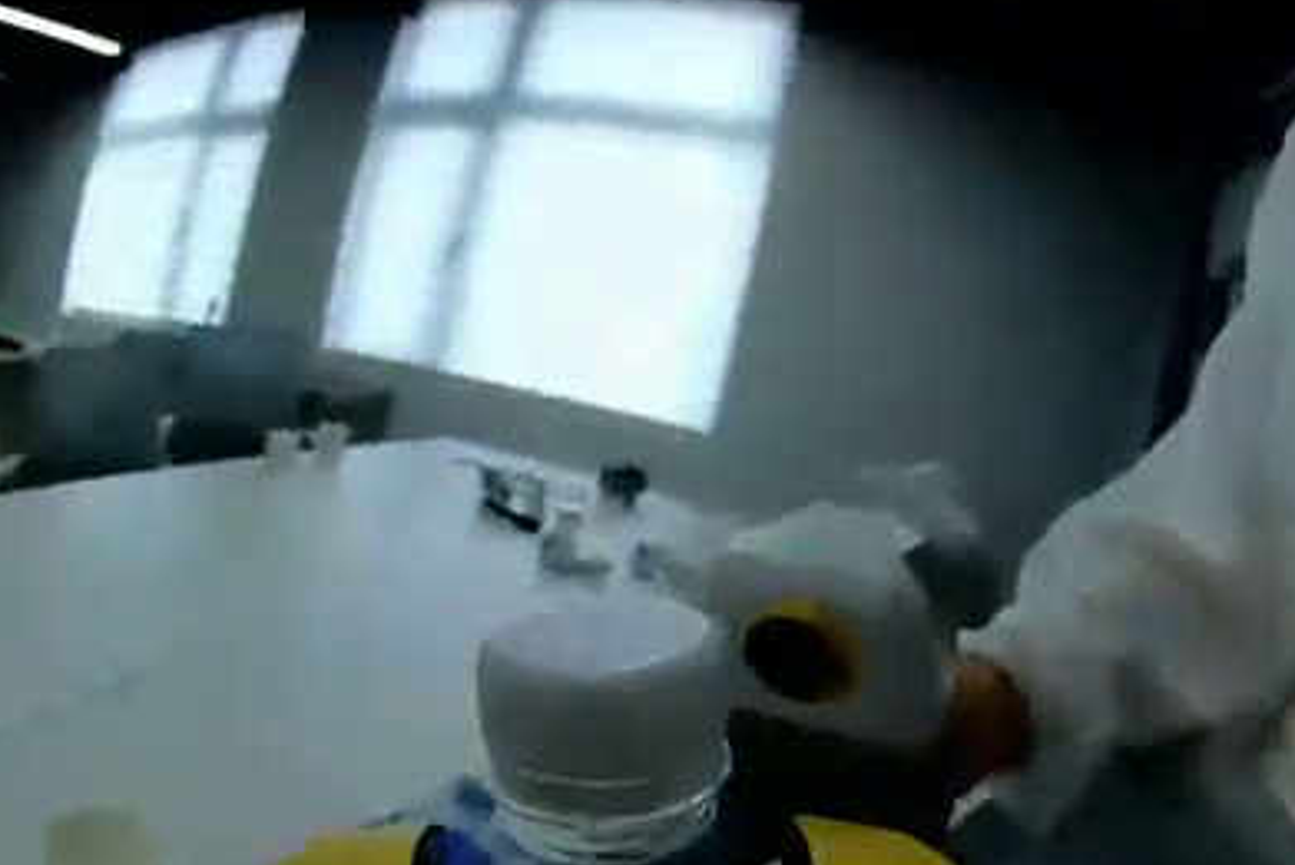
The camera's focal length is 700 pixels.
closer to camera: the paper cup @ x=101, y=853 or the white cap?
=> white cap
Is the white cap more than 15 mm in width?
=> yes
